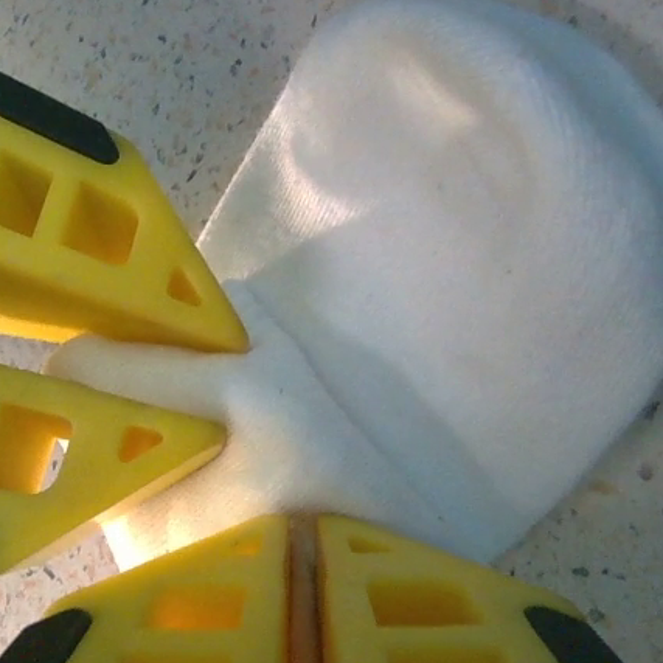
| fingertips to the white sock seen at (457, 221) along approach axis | 0.023 m |
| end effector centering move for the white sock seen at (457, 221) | right: 0.023 m, up: 0.044 m |
